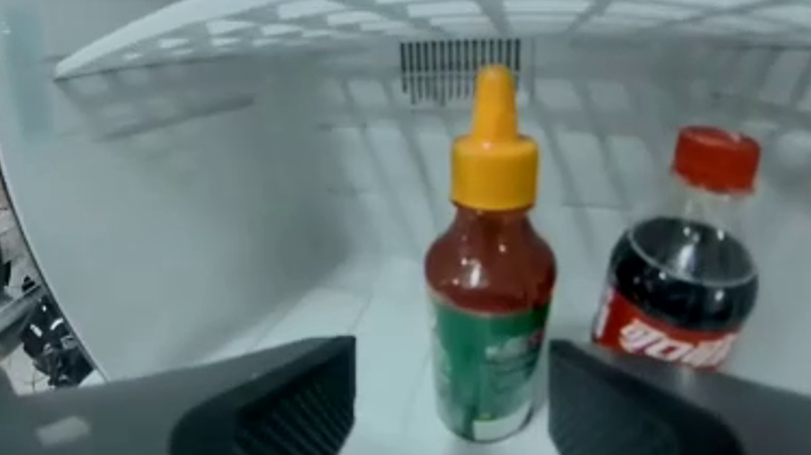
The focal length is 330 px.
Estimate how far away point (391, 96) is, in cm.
24.6
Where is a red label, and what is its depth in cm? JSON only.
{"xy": [621, 328], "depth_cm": 11.1}
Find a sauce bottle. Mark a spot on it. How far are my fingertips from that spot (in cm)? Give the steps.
Where the fingertips would meet: at (425, 340), depth ≈ 10.7 cm
Sauce bottle: at (491, 269), depth ≈ 11.3 cm
Ahead = object depth - fingertip depth = 11.3 - 10.7 = 0.6 cm
Right of the fingertips ≈ 2.3 cm
Down from the fingertips ≈ -2.4 cm
Straight-line distance = √(ahead² + right² + down²) = √(0.6² + 2.3² + (-2.4)²) = 3.4 cm
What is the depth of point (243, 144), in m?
0.243
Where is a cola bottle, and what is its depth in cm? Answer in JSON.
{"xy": [684, 274], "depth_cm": 9.7}
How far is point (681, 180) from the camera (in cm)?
10.1
